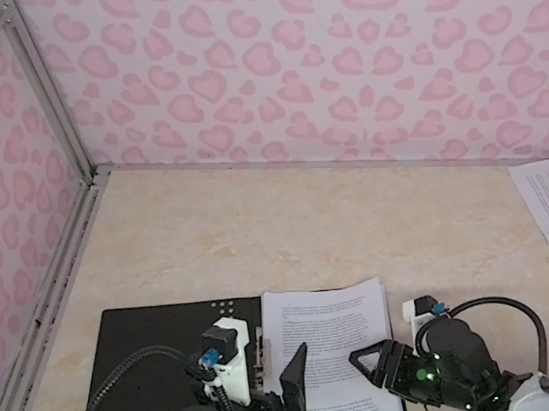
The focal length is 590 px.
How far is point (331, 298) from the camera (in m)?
1.015
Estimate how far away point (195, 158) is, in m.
1.262
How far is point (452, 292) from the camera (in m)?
1.033
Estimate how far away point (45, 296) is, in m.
1.092
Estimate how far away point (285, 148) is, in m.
1.238
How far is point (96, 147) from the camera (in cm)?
123.5
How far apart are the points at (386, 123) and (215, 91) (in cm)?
34.5
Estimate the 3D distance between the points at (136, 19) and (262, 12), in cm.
21.8
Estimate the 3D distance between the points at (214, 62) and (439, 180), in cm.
50.3
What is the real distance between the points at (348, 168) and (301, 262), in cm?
26.0
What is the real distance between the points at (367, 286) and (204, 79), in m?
0.494
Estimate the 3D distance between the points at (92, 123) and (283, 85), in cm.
40.0
